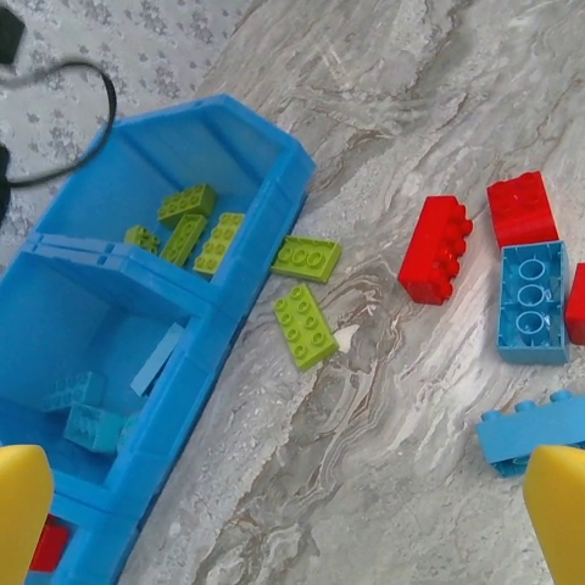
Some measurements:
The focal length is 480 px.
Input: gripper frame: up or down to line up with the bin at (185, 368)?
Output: To aim directly at the bin at (185, 368), the end effector must shift, in its own frame, down.
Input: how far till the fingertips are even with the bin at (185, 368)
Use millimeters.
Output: Approx. 211 millimeters.
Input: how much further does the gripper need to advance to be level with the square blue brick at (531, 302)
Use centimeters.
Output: 16.5 centimeters in the pointing direction.
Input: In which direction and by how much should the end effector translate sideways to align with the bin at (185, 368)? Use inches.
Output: About 2.7 inches to the left.
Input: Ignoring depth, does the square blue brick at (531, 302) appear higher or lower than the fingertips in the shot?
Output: The square blue brick at (531, 302) is higher in the shot.
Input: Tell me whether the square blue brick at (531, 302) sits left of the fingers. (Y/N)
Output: N
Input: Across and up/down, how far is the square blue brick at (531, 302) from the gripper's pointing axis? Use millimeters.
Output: Move 135 millimeters to the right and 45 millimeters down.
